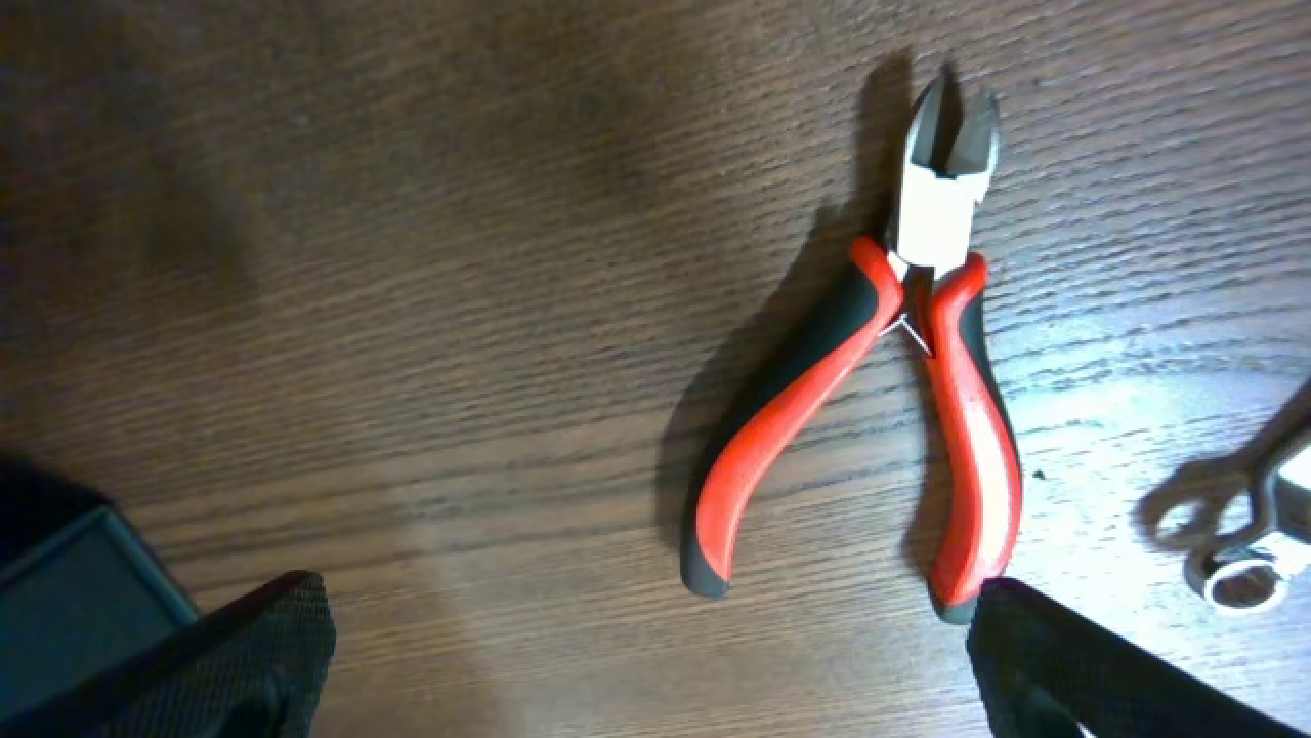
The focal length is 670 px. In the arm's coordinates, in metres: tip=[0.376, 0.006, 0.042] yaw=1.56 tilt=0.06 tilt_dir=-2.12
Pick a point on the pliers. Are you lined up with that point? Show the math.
Pliers: pixel (912, 283)
Where the gripper would land: (664, 432)
Offset right in the image ≈ 0.047 m
Offset up in the image ≈ 0.035 m
Image right, in the arm's axes = (cos(yaw), sin(yaw)) = (cos(1.56), sin(1.56)) = (0.011, 1.000)
Image up, in the arm's axes = (-sin(yaw), cos(yaw)) = (-1.000, 0.011)
Move = offset right * image right + offset up * image up = 0.047 * (0.011, 1.000) + 0.035 * (-1.000, 0.011) = (-0.034, 0.047) m
Target = tip + move = (0.376, 0.006) + (-0.034, 0.047) = (0.342, 0.053) m
Length of the move = sqrt((-0.034)^2 + 0.047^2) = 0.058 m
Lined up (within 0.02 m)? 0.058 >= 0.02, so no
